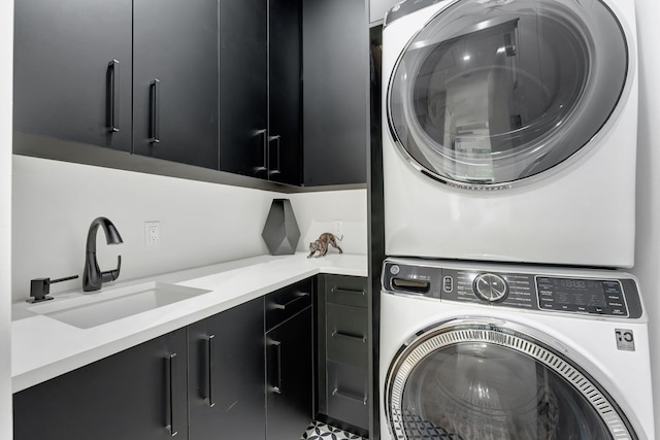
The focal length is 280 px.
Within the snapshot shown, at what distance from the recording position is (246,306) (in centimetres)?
106

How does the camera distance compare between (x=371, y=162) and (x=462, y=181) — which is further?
(x=371, y=162)

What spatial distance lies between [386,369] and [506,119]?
80cm

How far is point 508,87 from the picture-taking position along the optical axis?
29.7 inches

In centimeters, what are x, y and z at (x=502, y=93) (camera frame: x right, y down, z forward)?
(47, -35, 76)

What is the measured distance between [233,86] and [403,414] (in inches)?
57.7

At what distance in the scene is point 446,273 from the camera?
2.65 feet

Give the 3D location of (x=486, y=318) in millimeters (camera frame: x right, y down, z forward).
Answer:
(401, 254, 717)

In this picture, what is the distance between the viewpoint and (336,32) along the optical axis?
1719 millimetres

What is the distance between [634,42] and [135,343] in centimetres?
138

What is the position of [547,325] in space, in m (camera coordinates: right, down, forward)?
(0.52, 0.25, 0.67)

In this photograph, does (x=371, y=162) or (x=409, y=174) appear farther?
(x=371, y=162)

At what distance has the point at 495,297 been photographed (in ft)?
2.39

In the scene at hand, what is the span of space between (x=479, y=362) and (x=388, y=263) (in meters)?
0.36

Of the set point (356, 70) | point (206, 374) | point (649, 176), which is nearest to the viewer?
point (649, 176)

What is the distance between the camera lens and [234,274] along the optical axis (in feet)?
4.42

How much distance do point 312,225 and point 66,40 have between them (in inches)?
63.3

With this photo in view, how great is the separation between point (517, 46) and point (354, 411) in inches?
65.1

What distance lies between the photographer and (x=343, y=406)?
1.47 metres

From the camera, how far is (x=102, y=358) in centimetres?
64

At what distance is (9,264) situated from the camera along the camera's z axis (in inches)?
12.4

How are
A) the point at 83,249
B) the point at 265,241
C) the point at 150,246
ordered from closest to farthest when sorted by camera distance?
the point at 83,249, the point at 150,246, the point at 265,241

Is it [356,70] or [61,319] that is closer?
[61,319]
